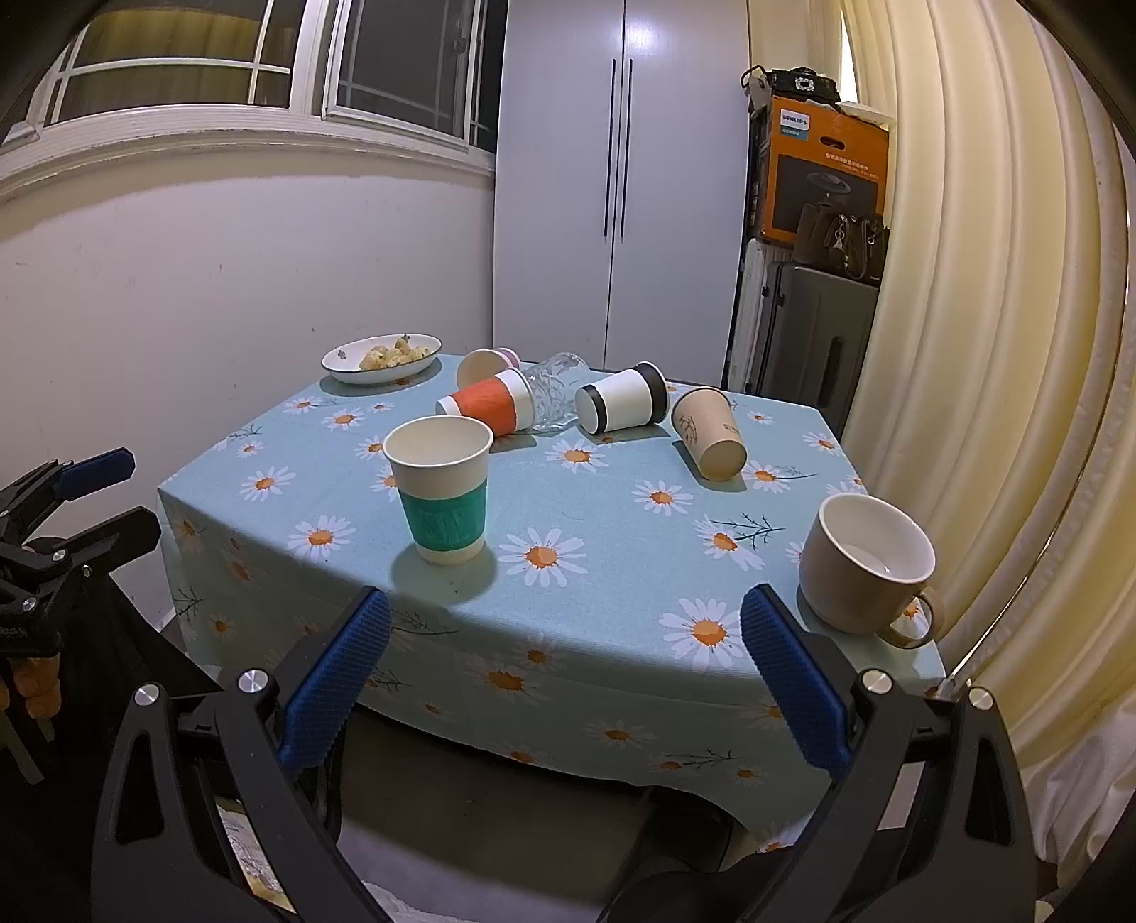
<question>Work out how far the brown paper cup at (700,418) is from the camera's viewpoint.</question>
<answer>Roughly 41.8 cm.</answer>
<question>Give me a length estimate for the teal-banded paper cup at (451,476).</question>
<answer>Roughly 10.6 cm.</answer>
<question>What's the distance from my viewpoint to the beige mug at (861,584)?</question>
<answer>Roughly 21.6 cm.</answer>
